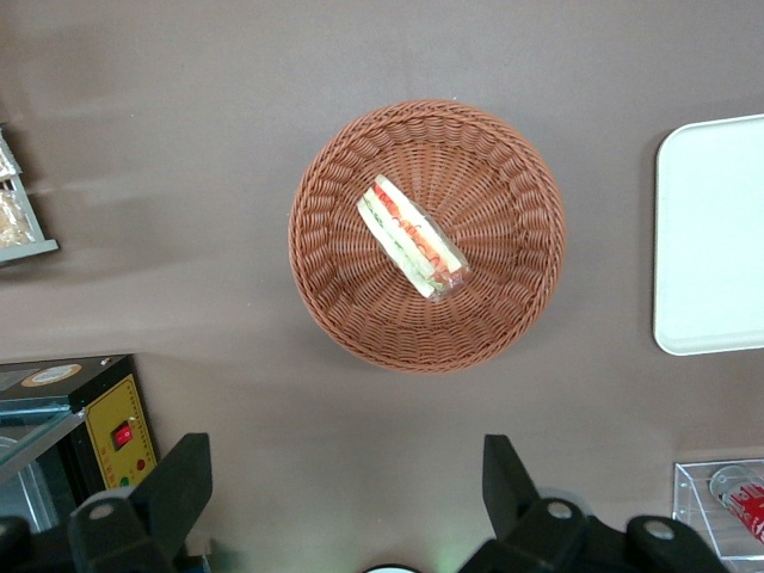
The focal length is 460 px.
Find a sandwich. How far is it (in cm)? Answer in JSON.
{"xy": [408, 238], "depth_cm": 45.1}
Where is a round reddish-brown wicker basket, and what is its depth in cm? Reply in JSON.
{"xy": [316, 240], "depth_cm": 52.2}
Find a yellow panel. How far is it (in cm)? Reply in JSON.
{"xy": [118, 430], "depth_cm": 56.1}
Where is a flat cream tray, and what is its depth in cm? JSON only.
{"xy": [712, 233], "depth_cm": 52.3}
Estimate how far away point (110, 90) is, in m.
0.524
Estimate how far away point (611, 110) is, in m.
0.497
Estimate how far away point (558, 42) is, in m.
0.483
